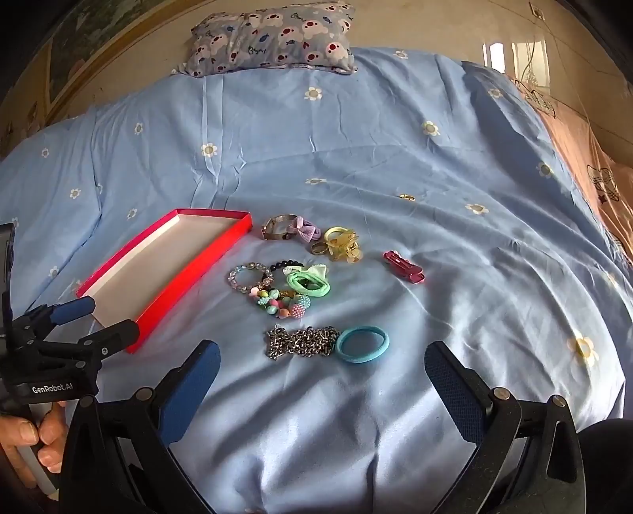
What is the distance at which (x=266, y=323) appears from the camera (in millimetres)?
215

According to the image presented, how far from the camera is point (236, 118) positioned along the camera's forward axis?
55.4cm

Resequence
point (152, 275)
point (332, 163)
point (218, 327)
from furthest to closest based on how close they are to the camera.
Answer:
1. point (332, 163)
2. point (152, 275)
3. point (218, 327)

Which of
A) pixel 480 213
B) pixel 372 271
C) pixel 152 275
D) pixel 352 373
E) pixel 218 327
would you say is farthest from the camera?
pixel 480 213

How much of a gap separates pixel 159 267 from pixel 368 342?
0.340m

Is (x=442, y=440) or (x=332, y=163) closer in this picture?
(x=442, y=440)

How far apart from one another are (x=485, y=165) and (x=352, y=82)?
41.5 cm

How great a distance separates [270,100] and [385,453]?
747 mm

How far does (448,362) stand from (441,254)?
0.728 ft

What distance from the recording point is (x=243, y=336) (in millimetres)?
205

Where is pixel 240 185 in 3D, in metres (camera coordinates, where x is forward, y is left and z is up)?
(0.560, 0.203, 0.215)

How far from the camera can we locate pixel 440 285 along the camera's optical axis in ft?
0.745

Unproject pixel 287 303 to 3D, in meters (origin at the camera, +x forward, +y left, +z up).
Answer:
(0.238, 0.034, -0.031)

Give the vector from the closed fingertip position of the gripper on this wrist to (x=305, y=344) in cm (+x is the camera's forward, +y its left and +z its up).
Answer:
(6.4, 1.4, -2.4)

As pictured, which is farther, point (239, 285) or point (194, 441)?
point (239, 285)

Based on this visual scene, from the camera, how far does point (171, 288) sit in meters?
0.254

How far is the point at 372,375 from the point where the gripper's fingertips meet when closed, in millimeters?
58

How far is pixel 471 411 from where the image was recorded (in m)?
0.061

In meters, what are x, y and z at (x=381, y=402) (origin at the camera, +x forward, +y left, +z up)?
(0.141, -0.040, -0.086)

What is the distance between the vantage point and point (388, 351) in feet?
0.568

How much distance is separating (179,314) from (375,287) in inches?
8.79

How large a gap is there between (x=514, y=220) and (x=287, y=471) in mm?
474

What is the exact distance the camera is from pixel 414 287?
236mm

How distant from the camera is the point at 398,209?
362 mm

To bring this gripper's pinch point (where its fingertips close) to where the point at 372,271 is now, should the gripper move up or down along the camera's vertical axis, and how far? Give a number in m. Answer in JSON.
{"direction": "up", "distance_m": 0.036}

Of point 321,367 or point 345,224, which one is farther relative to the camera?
point 345,224

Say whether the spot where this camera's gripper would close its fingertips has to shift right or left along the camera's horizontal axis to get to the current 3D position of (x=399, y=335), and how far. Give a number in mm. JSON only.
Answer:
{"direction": "right", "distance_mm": 62}
